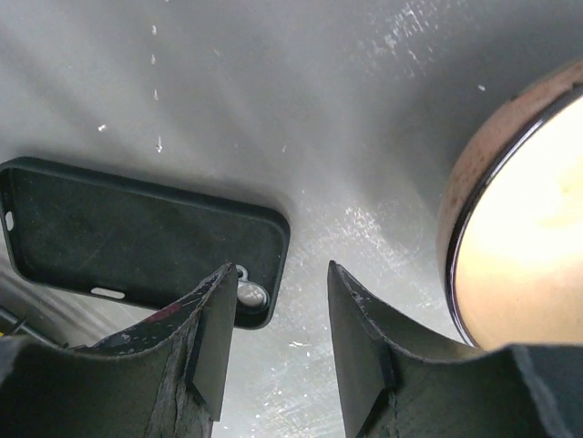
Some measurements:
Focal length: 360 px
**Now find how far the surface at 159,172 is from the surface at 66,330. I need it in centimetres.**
Approximately 14.1 cm.

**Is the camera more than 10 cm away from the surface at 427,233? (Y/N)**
Y.

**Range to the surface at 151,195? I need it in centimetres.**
Approximately 17.8 cm.

